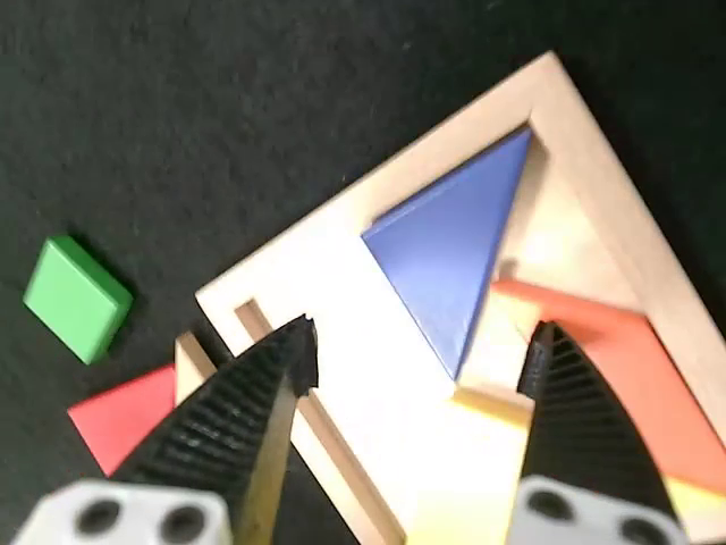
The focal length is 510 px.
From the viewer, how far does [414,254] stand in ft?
0.421

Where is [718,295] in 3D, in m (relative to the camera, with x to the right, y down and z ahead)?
(0.082, 0.007, 0.117)

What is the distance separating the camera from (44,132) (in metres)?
0.188

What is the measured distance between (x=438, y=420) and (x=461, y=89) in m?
0.096

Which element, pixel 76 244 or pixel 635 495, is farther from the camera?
pixel 76 244

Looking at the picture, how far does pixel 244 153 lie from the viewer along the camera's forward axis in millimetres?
156

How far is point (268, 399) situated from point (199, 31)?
108 millimetres

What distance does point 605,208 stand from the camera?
0.117 meters

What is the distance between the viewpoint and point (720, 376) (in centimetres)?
11.8

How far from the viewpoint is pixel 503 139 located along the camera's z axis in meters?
0.118

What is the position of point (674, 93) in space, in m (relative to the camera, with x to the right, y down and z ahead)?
(0.066, -0.035, 0.107)

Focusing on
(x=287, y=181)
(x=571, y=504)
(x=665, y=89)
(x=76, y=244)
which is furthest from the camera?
(x=76, y=244)

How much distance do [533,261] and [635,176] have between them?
0.030 meters

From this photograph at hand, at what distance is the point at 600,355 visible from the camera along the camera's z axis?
0.129 meters

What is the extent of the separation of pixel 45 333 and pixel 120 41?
0.138 meters

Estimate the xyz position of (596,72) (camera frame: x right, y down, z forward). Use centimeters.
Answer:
(5.2, -4.1, 11.1)

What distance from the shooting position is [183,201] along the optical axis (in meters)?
0.172

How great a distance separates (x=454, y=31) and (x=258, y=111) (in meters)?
0.059

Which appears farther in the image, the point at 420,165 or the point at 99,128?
the point at 99,128

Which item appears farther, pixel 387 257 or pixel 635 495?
pixel 387 257

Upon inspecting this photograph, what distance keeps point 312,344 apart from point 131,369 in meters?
0.126

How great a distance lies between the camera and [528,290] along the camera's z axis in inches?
5.17

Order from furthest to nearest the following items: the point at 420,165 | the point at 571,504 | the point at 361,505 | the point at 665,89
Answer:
the point at 361,505
the point at 420,165
the point at 665,89
the point at 571,504
